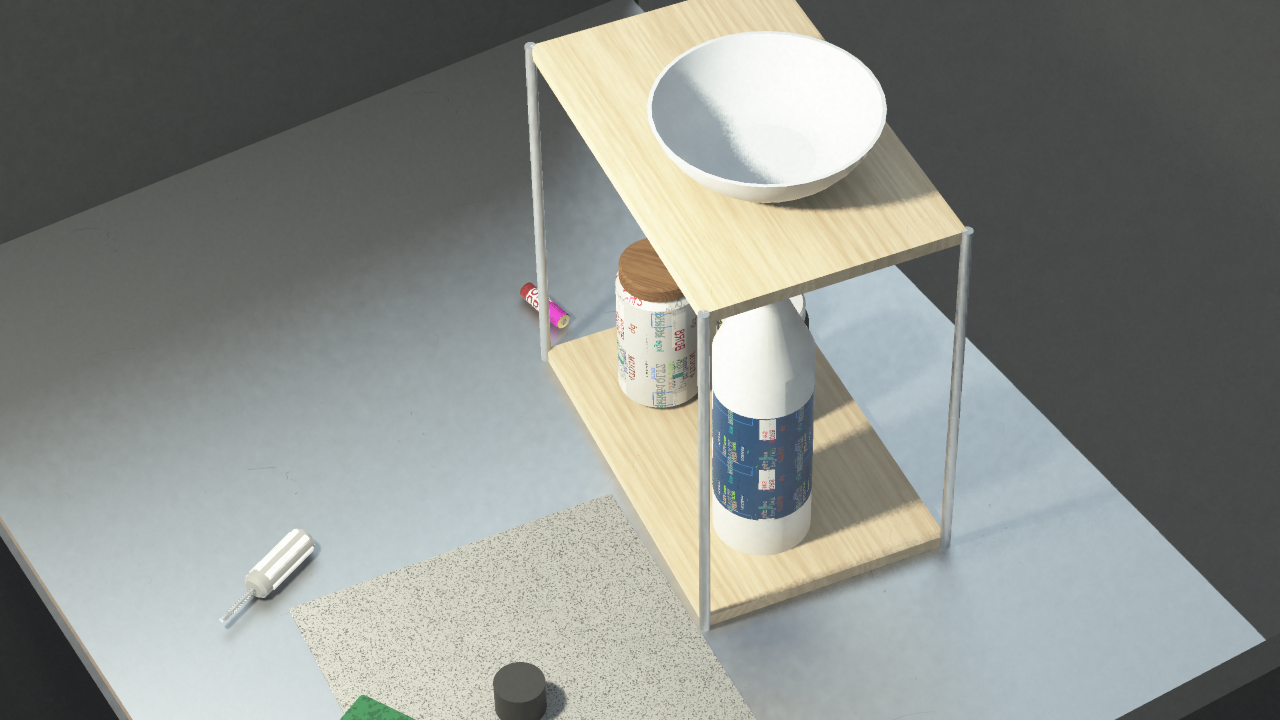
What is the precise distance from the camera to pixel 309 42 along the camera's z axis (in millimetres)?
2840

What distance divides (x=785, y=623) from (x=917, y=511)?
147mm

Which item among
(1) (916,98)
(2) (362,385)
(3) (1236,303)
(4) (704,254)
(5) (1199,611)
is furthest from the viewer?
(1) (916,98)

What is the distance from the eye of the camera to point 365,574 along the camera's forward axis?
99.23 inches

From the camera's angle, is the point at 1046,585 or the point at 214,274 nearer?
the point at 1046,585

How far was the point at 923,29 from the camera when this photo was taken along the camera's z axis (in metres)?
4.454

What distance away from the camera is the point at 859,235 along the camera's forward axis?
2.298m

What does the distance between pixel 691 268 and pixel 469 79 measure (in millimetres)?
709

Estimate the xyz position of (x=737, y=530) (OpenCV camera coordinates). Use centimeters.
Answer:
(7.4, 13.0, 250.0)

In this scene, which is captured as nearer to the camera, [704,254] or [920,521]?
[704,254]

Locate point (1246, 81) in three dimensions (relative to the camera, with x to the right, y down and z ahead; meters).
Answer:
(0.805, -0.370, 4.366)

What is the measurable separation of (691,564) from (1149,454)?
1.492m

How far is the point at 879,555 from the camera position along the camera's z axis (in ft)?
8.237

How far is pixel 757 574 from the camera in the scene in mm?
2499

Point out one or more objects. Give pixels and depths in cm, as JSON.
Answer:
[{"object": "battery", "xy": [554, 308], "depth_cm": 270.4}, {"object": "cap", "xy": [520, 692], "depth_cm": 239.8}]

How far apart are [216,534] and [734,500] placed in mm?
407

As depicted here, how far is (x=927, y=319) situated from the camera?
2.708 meters

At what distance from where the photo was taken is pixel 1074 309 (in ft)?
13.335
